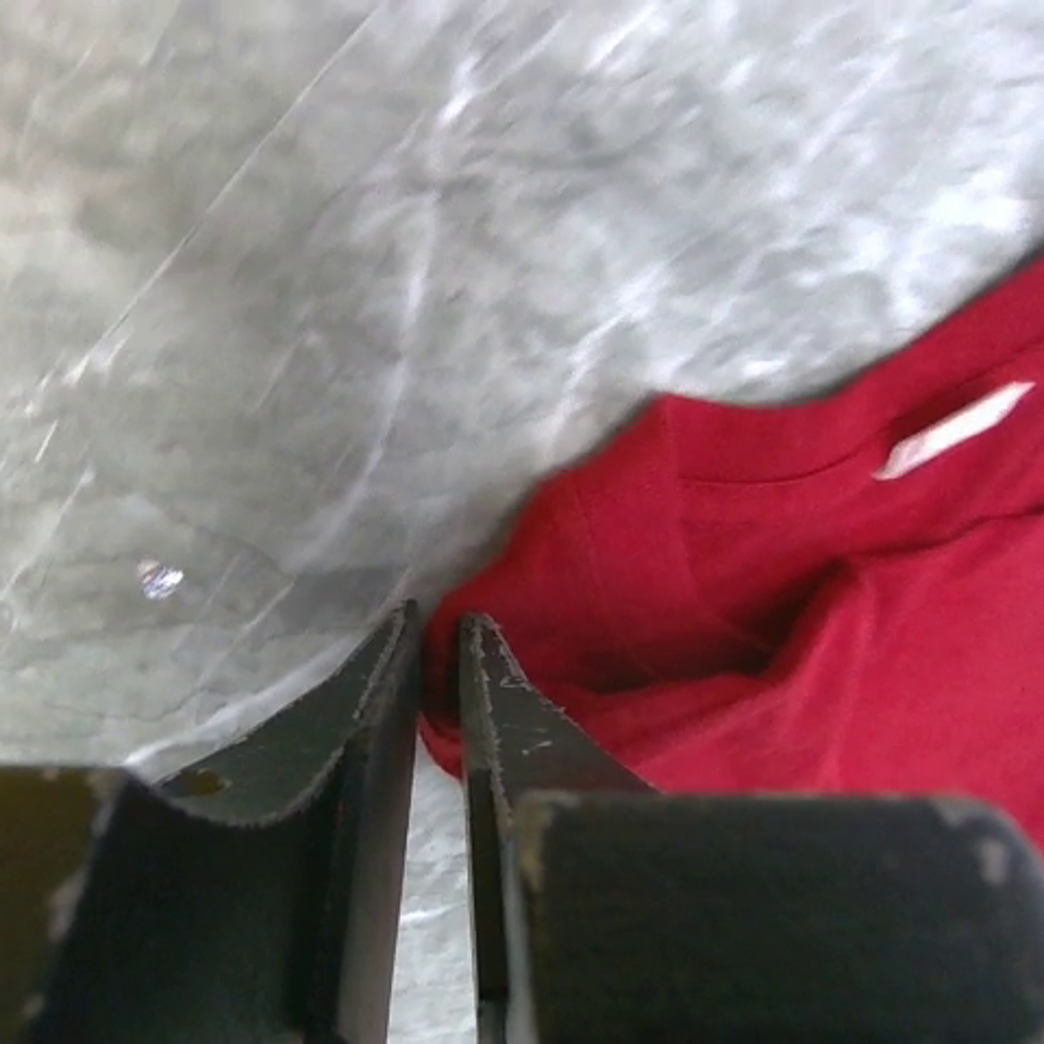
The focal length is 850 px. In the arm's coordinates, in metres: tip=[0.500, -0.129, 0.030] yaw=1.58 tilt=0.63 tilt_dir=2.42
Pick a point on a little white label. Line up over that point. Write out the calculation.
Little white label: at (982, 414)
Going straight down, the gripper lands at: (415, 599)
Gap right in the image ≈ 0.121 m
Gap up in the image ≈ 0.027 m
Image right, in the arm's axes = (cos(yaw), sin(yaw)) = (cos(1.58), sin(1.58)) = (-0.009, 1.000)
Image up, in the arm's axes = (-sin(yaw), cos(yaw)) = (-1.000, -0.009)
Move = gap right × image right + gap up × image up = 0.121 × (-0.009, 1.000) + 0.027 × (-1.000, -0.009) = (-0.028, 0.121) m
Goal = tip + move = (0.500, -0.129) + (-0.028, 0.121) = (0.472, -0.008) m
Distance to move = √((-0.028)² + 0.121²) = 0.124 m
Already lined up (within 0.02 m)? 0.124 ≥ 0.02, so no
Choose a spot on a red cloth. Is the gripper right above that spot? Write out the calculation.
Red cloth: at (753, 614)
Going straight down, the gripper lands at: (415, 599)
Gap right in the image ≈ 0.077 m
Gap up in the image ≈ -0.017 m
Image right, in the arm's axes = (cos(yaw), sin(yaw)) = (cos(1.58), sin(1.58)) = (-0.009, 1.000)
Image up, in the arm's axes = (-sin(yaw), cos(yaw)) = (-1.000, -0.009)
Move = gap right × image right + gap up × image up = 0.077 × (-0.009, 1.000) + (-0.017) × (-1.000, -0.009) = (0.016, 0.077) m
Goal = tip + move = (0.500, -0.129) + (0.016, 0.077) = (0.516, -0.052) m
Distance to move = √(0.016² + 0.077²) = 0.079 m
Lined up (within 0.02 m)? 0.079 ≥ 0.02, so no
